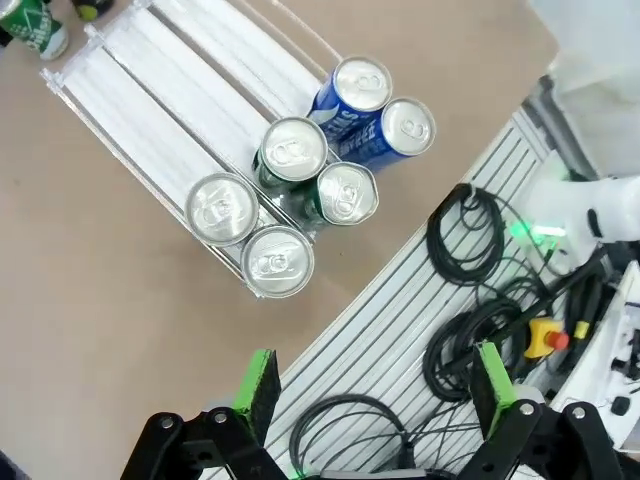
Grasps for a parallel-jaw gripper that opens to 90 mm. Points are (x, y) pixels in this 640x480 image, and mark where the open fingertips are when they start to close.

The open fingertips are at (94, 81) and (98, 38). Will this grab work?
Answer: No

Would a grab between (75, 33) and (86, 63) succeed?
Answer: No

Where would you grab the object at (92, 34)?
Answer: [[89, 20], [99, 51]]

